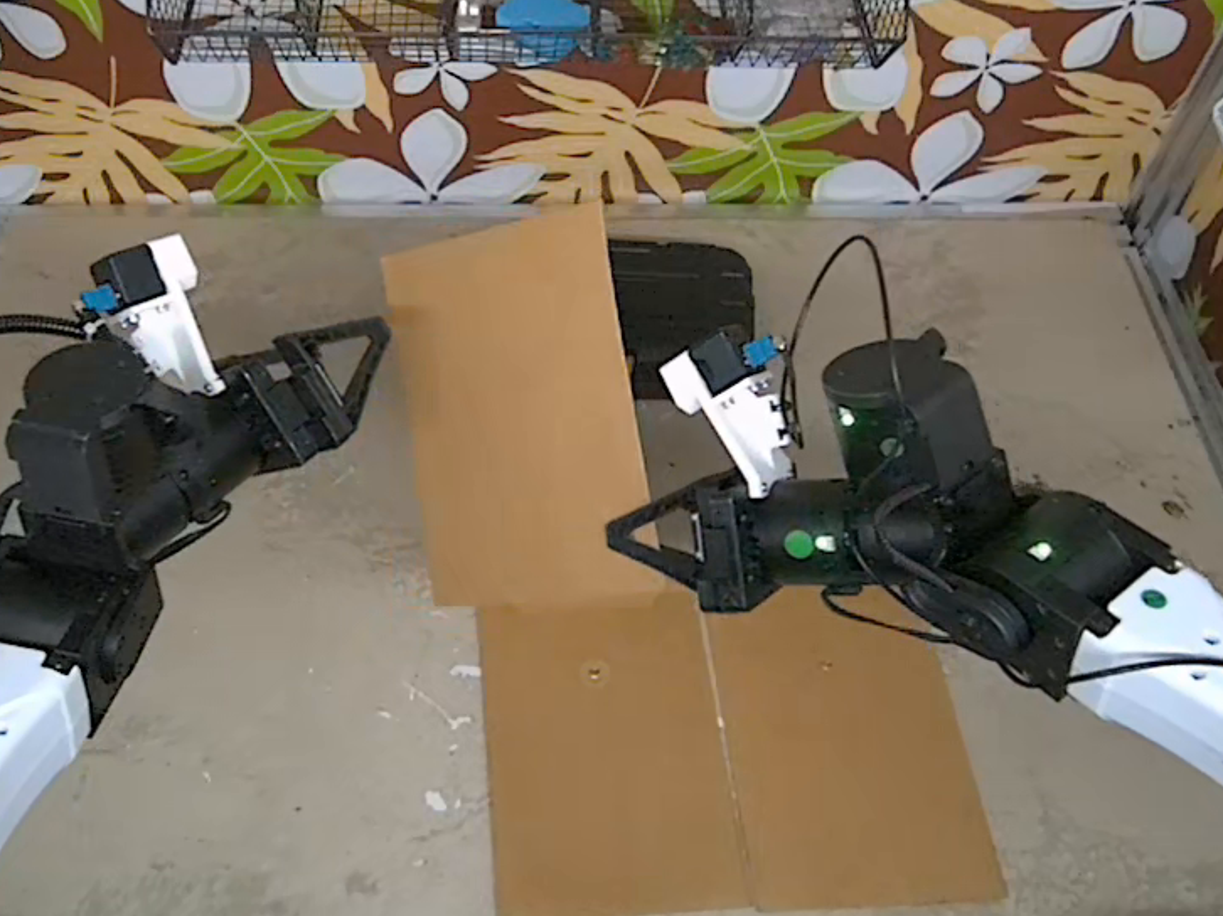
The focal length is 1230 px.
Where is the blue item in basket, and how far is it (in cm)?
(550, 24), 95.5 cm
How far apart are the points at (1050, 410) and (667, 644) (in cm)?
42.2
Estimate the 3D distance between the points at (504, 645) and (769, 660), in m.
0.20
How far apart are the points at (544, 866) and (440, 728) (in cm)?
12.3
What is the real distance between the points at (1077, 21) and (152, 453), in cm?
91.1
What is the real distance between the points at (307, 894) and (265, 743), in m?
0.11
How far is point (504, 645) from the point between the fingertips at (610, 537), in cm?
25.2
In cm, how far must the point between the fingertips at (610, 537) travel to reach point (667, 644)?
25.5
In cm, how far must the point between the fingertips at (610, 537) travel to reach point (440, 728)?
26.7
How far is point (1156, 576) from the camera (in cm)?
53.7
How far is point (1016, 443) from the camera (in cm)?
106.4
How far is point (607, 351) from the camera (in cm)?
72.5
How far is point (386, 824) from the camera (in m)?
0.86
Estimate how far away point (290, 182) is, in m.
1.25
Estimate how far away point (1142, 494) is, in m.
1.03
